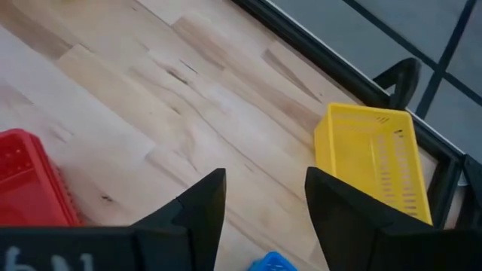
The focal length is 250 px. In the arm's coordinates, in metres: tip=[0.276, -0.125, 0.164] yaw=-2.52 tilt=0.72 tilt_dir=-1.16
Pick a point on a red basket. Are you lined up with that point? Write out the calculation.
Red basket: at (35, 202)
Spot straight below the gripper: (225, 205)
Offset right in the picture ≈ -0.179 m
Offset up in the picture ≈ -0.002 m
Picture right, in the arm's axes = (cos(yaw), sin(yaw)) = (cos(-2.52), sin(-2.52)) = (-0.813, -0.582)
Picture up, in the arm's axes = (-sin(yaw), cos(yaw)) = (0.582, -0.813)
Move = offset right × picture right + offset up × picture up = -0.179 × (-0.813, -0.582) + (-0.002) × (0.582, -0.813) = (0.144, 0.106) m
Goal = tip + move = (0.276, -0.125) + (0.144, 0.106) = (0.420, -0.019) m
Length of the move = √(0.144² + 0.106²) = 0.179 m
Lined up (within 0.02 m)? 0.179 ≥ 0.02, so no
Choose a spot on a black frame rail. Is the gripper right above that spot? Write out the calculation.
Black frame rail: at (343, 74)
Spot straight below the gripper: (225, 205)
Offset right in the picture ≈ 0.164 m
Offset up in the picture ≈ 0.184 m
Picture right, in the arm's axes = (cos(yaw), sin(yaw)) = (cos(-2.52), sin(-2.52)) = (-0.813, -0.582)
Picture up, in the arm's axes = (-sin(yaw), cos(yaw)) = (0.582, -0.813)
Move = offset right × picture right + offset up × picture up = 0.164 × (-0.813, -0.582) + 0.184 × (0.582, -0.813) = (-0.026, -0.245) m
Goal = tip + move = (0.276, -0.125) + (-0.026, -0.245) = (0.250, -0.370) m
Length of the move = √((-0.026)² + (-0.245)²) = 0.246 m
Lined up (within 0.02 m)? 0.246 ≥ 0.02, so no
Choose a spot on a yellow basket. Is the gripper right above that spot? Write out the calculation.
Yellow basket: at (365, 141)
Spot straight below the gripper: (225, 205)
Offset right in the picture ≈ 0.191 m
Offset up in the picture ≈ 0.087 m
Picture right, in the arm's axes = (cos(yaw), sin(yaw)) = (cos(-2.52), sin(-2.52)) = (-0.813, -0.582)
Picture up, in the arm's axes = (-sin(yaw), cos(yaw)) = (0.582, -0.813)
Move = offset right × picture right + offset up × picture up = 0.191 × (-0.813, -0.582) + 0.087 × (0.582, -0.813) = (-0.105, -0.182) m
Goal = tip + move = (0.276, -0.125) + (-0.105, -0.182) = (0.171, -0.307) m
Length of the move = √((-0.105)² + (-0.182)²) = 0.210 m
Lined up (within 0.02 m)? 0.210 ≥ 0.02, so no
